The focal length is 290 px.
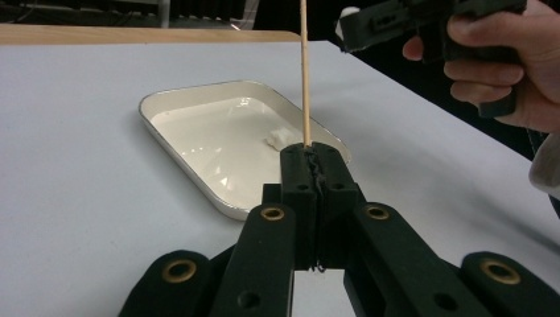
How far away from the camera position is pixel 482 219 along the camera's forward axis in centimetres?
29.0

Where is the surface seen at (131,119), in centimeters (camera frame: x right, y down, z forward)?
(-12.7, -3.4, 24.4)

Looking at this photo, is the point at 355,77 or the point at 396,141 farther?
the point at 355,77

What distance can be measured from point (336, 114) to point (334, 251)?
30.4cm

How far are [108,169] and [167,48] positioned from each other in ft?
0.74

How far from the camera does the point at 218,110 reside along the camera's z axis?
11.45 inches

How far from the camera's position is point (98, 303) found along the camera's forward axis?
13.8 cm

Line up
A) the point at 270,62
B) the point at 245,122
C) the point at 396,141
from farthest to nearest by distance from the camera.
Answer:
1. the point at 270,62
2. the point at 396,141
3. the point at 245,122

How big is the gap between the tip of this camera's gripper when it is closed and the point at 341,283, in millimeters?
108

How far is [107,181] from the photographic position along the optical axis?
19.1 cm

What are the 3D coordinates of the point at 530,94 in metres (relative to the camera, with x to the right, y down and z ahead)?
(0.190, -0.049, 0.217)

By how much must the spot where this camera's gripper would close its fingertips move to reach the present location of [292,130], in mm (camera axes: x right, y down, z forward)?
(4, -38, 190)

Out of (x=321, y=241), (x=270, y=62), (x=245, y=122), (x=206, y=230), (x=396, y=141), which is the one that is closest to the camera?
(x=321, y=241)

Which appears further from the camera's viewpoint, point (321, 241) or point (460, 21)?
point (460, 21)

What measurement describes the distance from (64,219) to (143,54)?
236 mm

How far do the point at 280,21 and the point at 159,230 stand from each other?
4.227ft

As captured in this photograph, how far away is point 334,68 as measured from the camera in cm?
50.1

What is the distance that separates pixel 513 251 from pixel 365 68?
39.4 centimetres

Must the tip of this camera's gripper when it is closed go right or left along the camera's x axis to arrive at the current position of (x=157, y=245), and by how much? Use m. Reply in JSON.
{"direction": "left", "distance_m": 0.082}

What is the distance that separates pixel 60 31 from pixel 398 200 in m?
0.45

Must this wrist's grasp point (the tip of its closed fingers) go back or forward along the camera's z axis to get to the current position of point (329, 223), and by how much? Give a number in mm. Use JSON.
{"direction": "back", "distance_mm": 35}

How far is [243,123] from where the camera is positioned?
0.942 feet

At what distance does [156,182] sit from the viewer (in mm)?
202

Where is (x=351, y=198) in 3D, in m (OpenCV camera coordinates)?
(0.020, 0.011, 0.078)

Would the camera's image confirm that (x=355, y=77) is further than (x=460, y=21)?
Yes

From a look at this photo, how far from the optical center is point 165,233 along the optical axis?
17.5 centimetres

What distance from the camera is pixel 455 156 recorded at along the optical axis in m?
0.38
